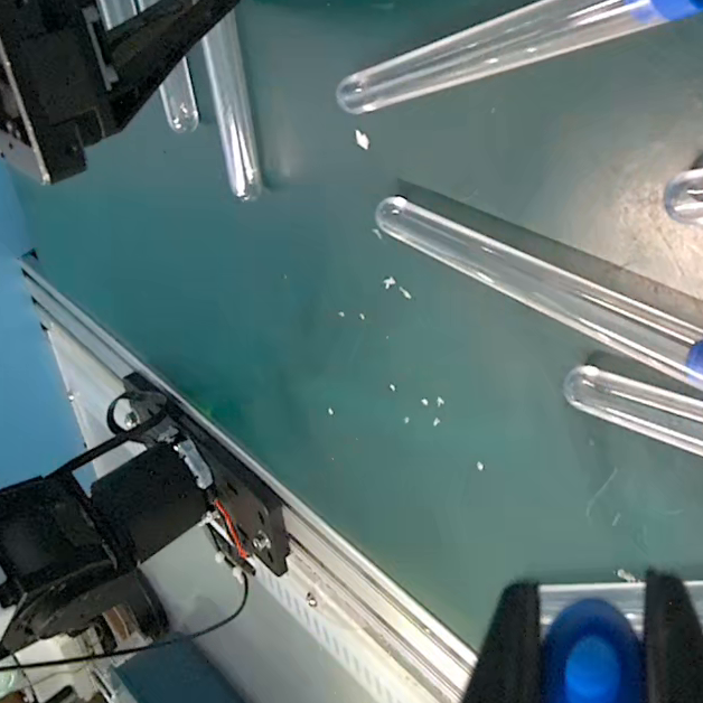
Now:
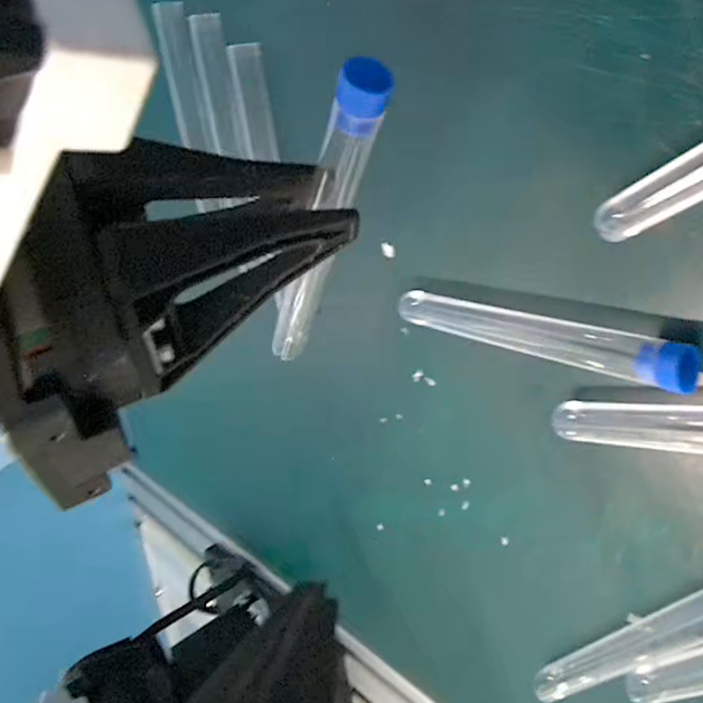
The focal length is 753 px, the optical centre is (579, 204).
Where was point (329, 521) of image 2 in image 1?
[271, 389]
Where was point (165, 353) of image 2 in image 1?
moved
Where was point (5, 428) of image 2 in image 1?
moved
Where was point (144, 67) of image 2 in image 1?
moved
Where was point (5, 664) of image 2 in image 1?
out of view
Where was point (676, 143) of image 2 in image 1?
out of view
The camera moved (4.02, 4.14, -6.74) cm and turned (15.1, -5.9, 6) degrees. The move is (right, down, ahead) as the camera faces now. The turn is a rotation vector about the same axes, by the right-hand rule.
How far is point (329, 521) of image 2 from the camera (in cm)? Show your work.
Same point in image 1: (271, 389)
Lens distortion: small, but non-square pixels can throw off triangulation
Depth ≈ 47.8 cm
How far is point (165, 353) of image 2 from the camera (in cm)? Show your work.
Same point in image 1: it moved, so can't triangulate
Depth ≈ 21.1 cm
